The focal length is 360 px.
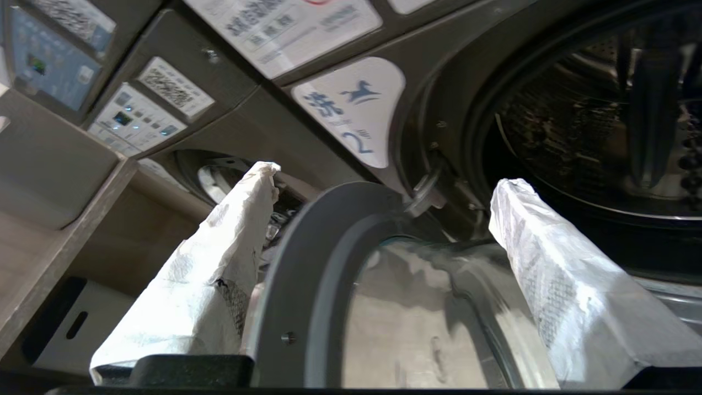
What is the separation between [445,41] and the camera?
0.786 feet

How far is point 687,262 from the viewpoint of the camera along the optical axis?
1.541ft

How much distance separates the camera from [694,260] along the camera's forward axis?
1.525 ft

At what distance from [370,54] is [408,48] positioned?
3.1 cm

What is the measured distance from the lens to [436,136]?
1.141ft

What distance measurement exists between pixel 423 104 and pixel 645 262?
43.2 cm

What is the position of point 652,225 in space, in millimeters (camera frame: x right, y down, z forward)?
(427, 40, 503)

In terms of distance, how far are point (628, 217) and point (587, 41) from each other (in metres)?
0.407

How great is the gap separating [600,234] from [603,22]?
0.416 metres

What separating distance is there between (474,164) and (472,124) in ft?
0.218

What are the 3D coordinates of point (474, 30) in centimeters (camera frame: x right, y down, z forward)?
(7.8, -10.6, 22.7)

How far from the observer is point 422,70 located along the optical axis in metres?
0.268

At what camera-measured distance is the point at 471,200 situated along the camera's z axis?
433 mm

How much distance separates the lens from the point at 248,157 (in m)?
0.580

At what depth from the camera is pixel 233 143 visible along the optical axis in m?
0.553

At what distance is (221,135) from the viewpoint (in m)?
0.541

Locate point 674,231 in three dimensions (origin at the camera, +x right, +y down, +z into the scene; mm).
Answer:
(444, 47, 488)
